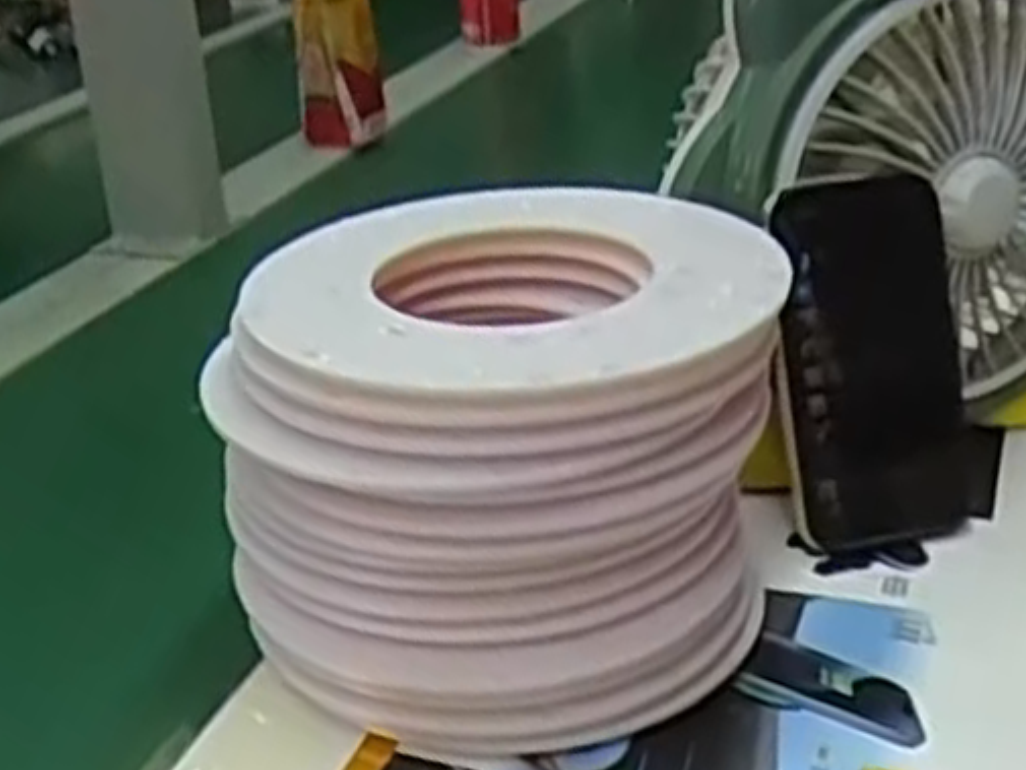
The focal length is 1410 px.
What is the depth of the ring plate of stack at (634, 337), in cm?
50.3
